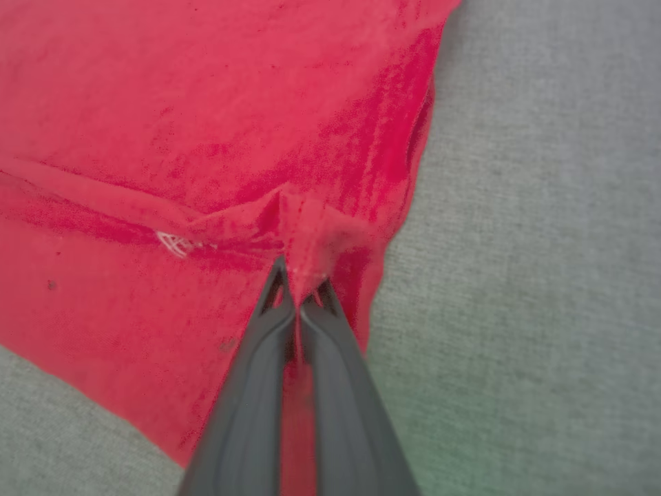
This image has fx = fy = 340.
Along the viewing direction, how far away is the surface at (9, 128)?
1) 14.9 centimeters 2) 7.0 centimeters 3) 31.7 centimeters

1) 14.9 centimeters

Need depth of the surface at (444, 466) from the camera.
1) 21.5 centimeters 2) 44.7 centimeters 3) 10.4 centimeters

3) 10.4 centimeters

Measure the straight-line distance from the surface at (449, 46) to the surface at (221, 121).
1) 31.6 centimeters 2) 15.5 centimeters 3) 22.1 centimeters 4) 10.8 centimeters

4) 10.8 centimeters

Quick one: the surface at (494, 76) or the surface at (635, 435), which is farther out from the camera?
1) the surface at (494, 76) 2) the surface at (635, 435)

1) the surface at (494, 76)

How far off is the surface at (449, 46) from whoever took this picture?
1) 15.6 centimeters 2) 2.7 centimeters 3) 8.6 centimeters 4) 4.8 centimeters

1) 15.6 centimeters

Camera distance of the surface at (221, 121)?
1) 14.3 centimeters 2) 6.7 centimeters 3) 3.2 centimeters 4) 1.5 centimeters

1) 14.3 centimeters

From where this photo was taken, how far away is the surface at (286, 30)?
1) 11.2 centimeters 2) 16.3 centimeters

2) 16.3 centimeters

